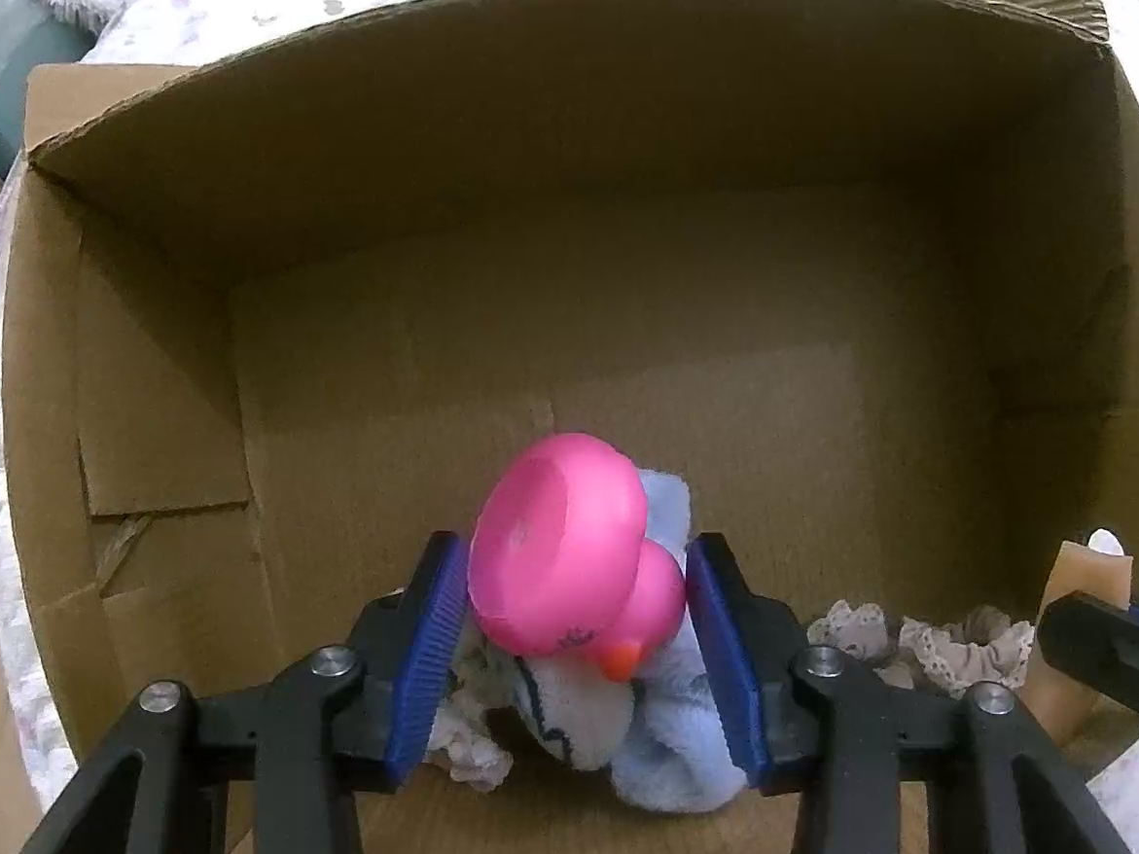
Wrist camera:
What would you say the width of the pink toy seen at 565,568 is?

4.3 centimeters

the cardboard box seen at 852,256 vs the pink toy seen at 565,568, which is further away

The cardboard box

